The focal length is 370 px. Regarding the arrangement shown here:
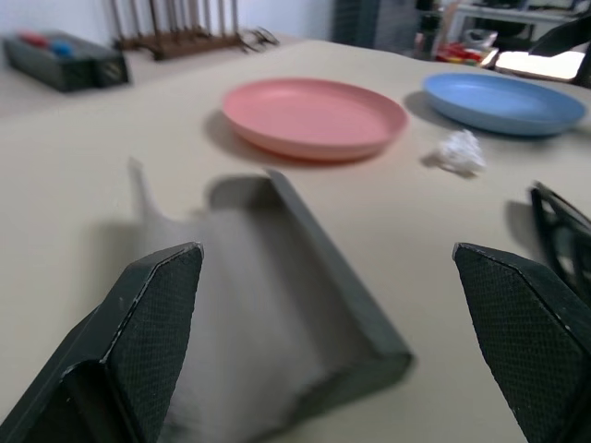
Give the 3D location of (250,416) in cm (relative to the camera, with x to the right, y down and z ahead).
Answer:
(-1.7, 6.9, 13.0)

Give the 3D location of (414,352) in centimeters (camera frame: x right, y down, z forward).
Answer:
(5.2, 5.6, 16.2)

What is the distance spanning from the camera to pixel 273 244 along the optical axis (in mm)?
215

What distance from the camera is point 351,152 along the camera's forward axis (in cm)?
30.6

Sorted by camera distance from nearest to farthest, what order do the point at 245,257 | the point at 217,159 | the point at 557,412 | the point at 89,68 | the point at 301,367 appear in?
the point at 557,412
the point at 301,367
the point at 245,257
the point at 217,159
the point at 89,68

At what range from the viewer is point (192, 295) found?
0.10m

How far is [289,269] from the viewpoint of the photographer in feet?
0.65

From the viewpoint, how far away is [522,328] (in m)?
0.07

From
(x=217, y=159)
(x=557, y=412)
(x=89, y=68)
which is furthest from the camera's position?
(x=89, y=68)

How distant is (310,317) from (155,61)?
0.56m

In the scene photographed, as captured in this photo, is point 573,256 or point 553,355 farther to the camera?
point 573,256

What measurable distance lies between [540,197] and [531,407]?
23.4 centimetres

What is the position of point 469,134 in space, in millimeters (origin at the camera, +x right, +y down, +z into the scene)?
(158, -84, 330)

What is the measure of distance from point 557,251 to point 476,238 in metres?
0.05

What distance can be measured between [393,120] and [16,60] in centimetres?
50.5

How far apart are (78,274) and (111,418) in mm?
151

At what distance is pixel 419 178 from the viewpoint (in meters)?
0.31

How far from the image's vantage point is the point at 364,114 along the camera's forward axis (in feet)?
1.33

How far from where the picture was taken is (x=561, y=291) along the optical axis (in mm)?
68

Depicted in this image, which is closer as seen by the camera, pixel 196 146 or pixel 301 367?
pixel 301 367

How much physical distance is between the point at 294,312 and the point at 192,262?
0.292ft

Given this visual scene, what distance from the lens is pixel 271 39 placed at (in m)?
0.74

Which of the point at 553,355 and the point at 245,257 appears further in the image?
the point at 245,257
